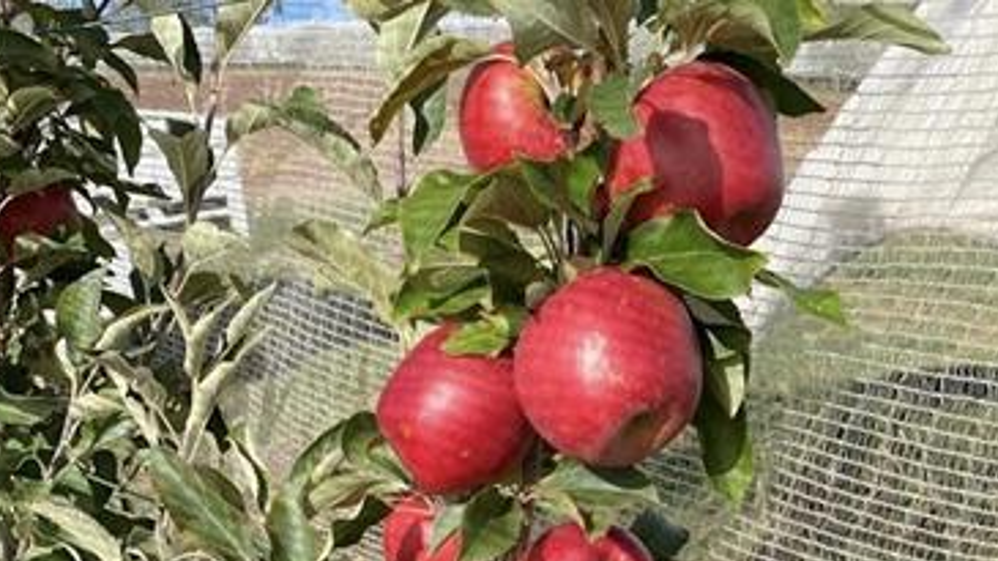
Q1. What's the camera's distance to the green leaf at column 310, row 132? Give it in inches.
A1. Approximately 47.7 in.

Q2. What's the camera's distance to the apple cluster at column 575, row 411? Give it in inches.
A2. Approximately 36.0 in.

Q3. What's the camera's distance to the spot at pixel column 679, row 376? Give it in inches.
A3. Approximately 36.0 in.

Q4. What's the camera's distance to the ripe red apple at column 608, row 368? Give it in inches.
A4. Approximately 35.5 in.

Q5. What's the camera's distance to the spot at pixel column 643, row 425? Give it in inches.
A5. Approximately 36.3 in.

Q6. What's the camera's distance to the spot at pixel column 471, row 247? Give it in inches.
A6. Approximately 37.8 in.

